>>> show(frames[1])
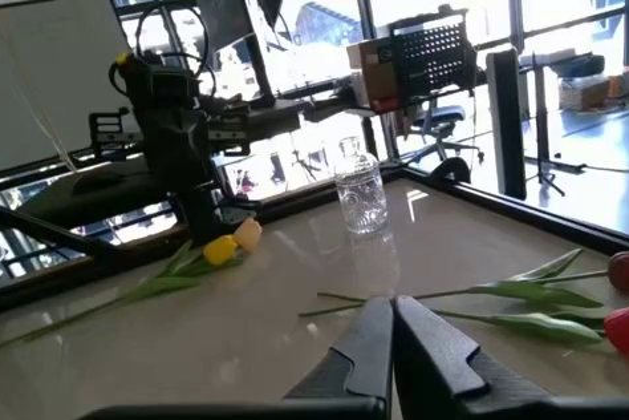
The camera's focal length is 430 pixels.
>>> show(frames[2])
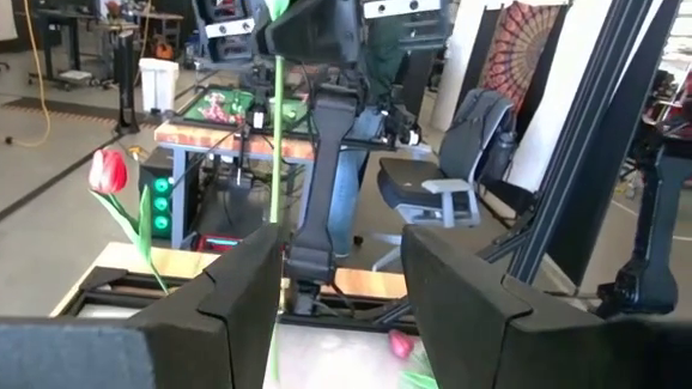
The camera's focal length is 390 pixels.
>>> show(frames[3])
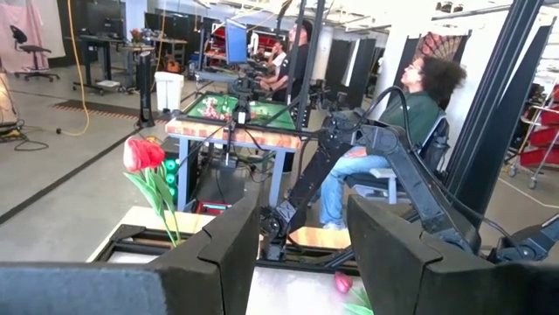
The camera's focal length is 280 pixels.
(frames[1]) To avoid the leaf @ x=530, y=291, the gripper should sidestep left.
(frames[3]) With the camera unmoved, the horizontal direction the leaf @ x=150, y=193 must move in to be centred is right.
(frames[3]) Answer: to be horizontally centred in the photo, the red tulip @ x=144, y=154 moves right.
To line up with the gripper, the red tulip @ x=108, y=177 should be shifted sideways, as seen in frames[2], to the right.
